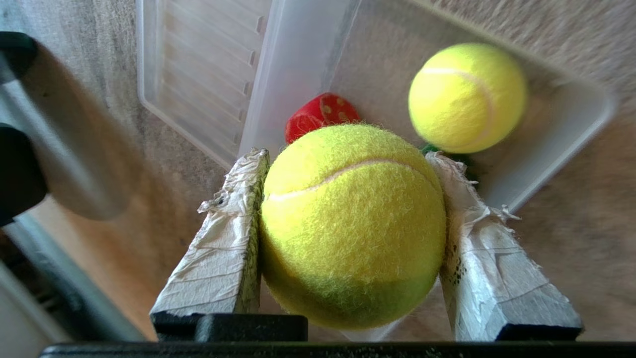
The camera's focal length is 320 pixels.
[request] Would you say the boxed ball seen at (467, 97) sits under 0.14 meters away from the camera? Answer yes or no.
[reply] no
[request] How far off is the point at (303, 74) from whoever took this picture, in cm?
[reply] Maybe 30.8 centimeters.
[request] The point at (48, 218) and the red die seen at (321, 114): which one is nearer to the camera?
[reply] The red die seen at (321, 114) is closer.
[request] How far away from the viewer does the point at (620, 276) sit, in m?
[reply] Depth: 0.227 meters.
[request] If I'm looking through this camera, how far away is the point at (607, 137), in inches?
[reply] Looks like 8.0 inches.
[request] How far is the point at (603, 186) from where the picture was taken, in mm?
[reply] I'd estimate 213 millimeters.
